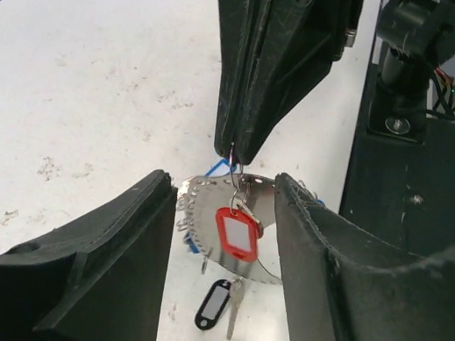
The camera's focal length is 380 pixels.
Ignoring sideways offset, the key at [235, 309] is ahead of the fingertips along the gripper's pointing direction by 1.6 cm.
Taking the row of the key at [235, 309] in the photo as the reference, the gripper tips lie above it.
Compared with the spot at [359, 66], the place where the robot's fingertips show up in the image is lower.
